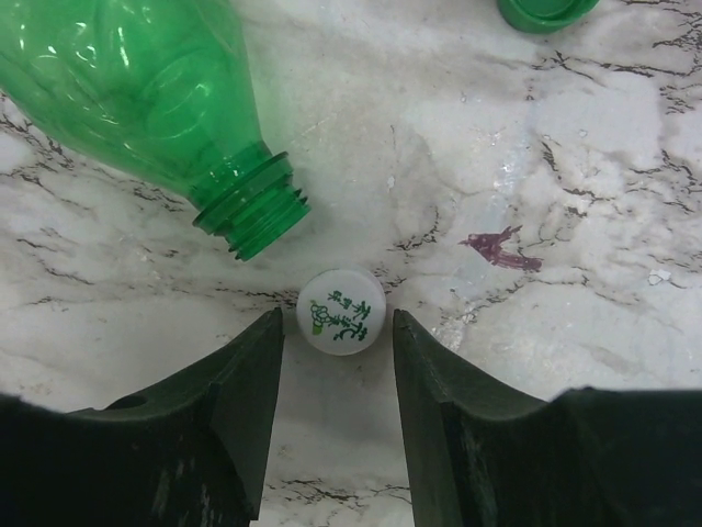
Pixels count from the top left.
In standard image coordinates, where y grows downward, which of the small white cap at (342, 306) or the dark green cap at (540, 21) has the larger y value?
The small white cap.

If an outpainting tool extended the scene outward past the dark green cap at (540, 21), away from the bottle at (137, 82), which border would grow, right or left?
Right.

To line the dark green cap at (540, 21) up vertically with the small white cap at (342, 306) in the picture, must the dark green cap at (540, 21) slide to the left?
Yes.

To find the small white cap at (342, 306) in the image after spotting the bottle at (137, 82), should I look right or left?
Right.

